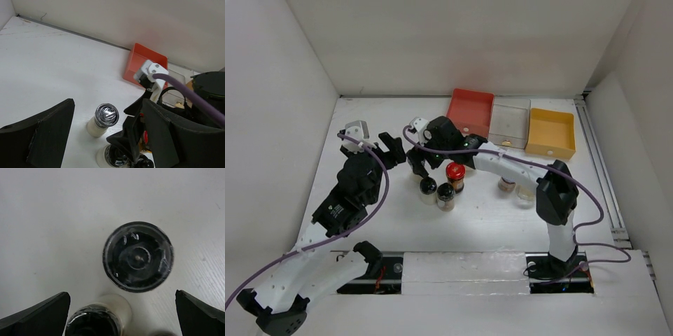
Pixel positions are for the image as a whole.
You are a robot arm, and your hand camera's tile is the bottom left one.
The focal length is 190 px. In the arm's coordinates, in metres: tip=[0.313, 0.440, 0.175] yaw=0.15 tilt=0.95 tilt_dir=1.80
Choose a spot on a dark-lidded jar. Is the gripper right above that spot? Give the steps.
Dark-lidded jar: pixel (138, 256)
Spot straight below the gripper: (136, 289)
Gap right in the image ~ 0.012 m
Gap up in the image ~ 0.032 m
Image right, in the arm's axes = (cos(yaw), sin(yaw)) = (cos(0.15), sin(0.15)) = (0.989, 0.149)
Image up, in the arm's axes = (-sin(yaw), cos(yaw)) = (-0.149, 0.989)
Move = gap right * image right + gap up * image up = 0.012 * (0.989, 0.149) + 0.032 * (-0.149, 0.989) = (0.007, 0.033) m
New position = tip + move = (0.313, 0.440) + (0.007, 0.033) = (0.320, 0.473) m
Distance to move = sqrt(0.007**2 + 0.033**2) = 0.034 m
Lined up (within 0.02 m)? 0.034 >= 0.02, so no
